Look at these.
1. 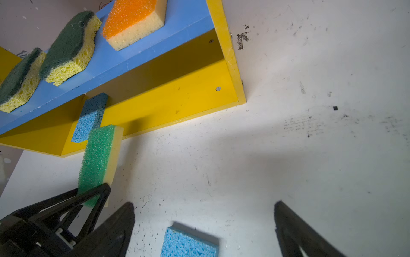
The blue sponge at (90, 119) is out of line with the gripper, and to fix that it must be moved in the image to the right.
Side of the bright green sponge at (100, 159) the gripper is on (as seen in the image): right
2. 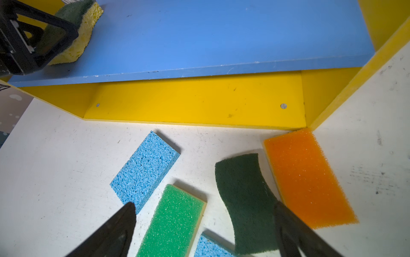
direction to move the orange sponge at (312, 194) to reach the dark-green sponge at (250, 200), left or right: left
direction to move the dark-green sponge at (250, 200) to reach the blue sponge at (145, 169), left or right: left
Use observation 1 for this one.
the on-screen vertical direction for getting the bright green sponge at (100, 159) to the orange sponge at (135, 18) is up
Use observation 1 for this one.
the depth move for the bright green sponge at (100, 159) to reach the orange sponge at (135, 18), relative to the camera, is closer
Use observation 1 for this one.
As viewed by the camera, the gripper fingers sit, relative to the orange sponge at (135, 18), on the right.
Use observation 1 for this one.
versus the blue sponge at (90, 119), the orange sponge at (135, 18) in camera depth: closer
